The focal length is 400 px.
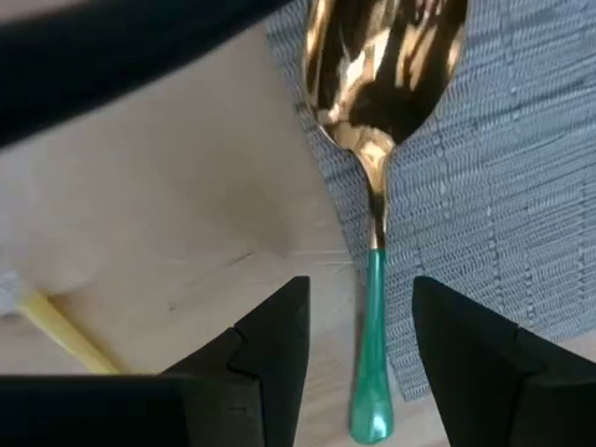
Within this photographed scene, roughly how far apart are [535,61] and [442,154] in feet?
0.113

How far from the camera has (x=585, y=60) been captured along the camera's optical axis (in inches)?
4.15

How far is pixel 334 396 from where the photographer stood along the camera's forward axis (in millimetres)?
155

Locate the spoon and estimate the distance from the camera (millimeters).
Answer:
(375, 186), 112 millimeters

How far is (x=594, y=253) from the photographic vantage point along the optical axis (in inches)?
5.51

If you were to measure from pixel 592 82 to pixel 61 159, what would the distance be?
14.4 cm

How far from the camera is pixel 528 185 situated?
0.401 ft

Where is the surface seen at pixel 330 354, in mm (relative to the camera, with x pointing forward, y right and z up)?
(144, 12, -47)

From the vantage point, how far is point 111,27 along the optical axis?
0.288 feet

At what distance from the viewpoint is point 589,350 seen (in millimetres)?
166

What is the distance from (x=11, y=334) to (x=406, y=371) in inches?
5.24

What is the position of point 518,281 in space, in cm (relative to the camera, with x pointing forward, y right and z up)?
(14.1, 8.1, -2.1)

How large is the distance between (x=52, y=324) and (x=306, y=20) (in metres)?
0.109

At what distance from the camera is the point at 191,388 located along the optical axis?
0.118 ft

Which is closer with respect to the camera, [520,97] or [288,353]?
[288,353]

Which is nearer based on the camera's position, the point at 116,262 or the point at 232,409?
the point at 232,409

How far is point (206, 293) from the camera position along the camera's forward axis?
12.4cm

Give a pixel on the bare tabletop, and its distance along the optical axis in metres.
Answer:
(165, 236), 0.114 metres

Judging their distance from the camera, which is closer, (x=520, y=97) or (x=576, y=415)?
(x=576, y=415)
